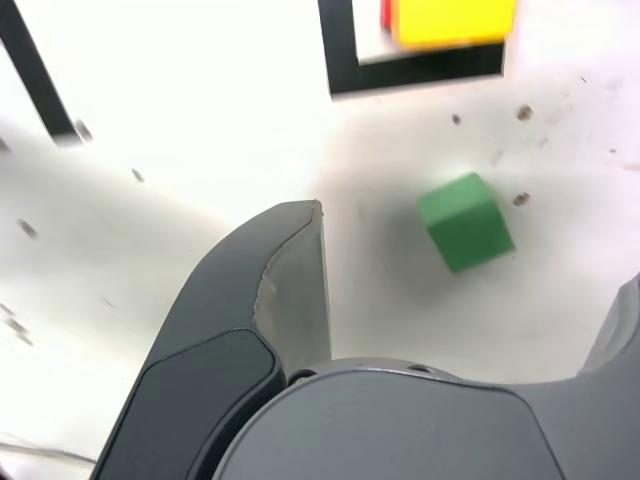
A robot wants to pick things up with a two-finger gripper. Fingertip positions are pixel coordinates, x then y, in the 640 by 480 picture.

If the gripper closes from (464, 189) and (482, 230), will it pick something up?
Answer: No

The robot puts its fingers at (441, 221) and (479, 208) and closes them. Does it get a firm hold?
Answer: No

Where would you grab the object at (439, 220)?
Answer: [[415, 236], [507, 192]]

